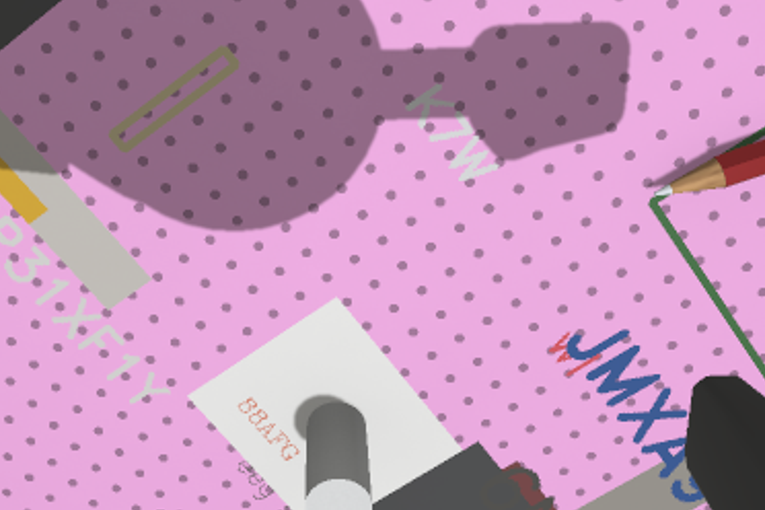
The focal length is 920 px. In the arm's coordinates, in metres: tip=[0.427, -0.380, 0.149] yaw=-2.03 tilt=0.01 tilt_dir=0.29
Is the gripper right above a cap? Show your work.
Cap: pixel (338, 469)
Going straight down, the gripper lands at: (328, 178)
Error right in the picture ≈ 0.001 m
Error up in the picture ≈ -0.060 m
Picture right, in the arm's axes = (cos(yaw), sin(yaw)) = (cos(-2.03), sin(-2.03)) = (-0.443, -0.896)
Picture up, in the arm's axes = (-sin(yaw), cos(yaw)) = (0.896, -0.443)
Move = error right × picture right + error up × picture up = 0.001 × (-0.443, -0.896) + (-0.060) × (0.896, -0.443) = (-0.054, 0.026) m
New position = tip + move = (0.427, -0.380) + (-0.054, 0.026) = (0.373, -0.354) m
Length of the move = √((-0.054)² + 0.026²) = 0.060 m
Lined up (within 0.02 m)? 0.060 ≥ 0.02, so no
